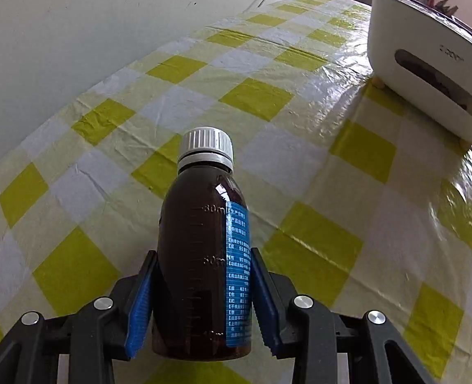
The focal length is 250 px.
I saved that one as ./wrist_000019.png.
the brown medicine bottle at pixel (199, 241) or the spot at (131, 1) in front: the brown medicine bottle at pixel (199, 241)
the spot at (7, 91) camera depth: 0.29 m
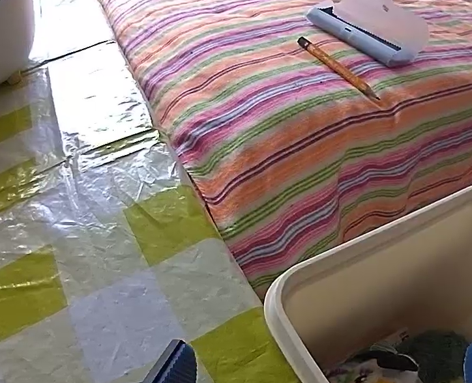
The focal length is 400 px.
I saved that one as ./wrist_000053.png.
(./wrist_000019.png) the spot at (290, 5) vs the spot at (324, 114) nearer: the spot at (324, 114)
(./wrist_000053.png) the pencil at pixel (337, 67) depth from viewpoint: 0.40 m
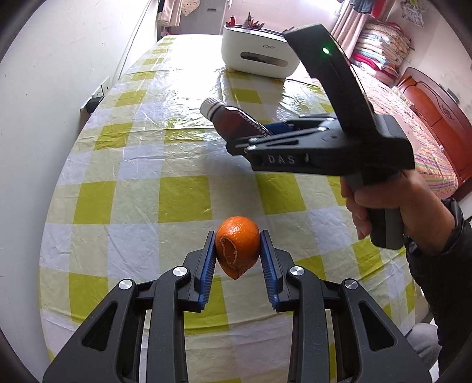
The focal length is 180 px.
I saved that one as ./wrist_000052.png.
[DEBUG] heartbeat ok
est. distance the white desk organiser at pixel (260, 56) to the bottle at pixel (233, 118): 0.27 m
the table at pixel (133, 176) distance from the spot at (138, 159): 0.03 m
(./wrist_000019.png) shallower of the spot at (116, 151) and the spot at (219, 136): the spot at (219, 136)
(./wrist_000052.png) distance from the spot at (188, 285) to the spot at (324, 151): 0.10 m
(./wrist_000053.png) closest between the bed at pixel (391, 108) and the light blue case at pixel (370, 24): the bed
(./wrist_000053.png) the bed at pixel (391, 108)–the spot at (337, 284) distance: 0.22 m
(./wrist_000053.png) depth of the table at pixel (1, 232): 0.27 m
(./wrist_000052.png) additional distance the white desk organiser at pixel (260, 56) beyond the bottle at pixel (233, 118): 0.13 m
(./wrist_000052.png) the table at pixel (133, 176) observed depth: 0.19 m
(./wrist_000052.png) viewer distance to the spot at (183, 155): 0.22 m
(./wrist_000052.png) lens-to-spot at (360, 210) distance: 0.13 m
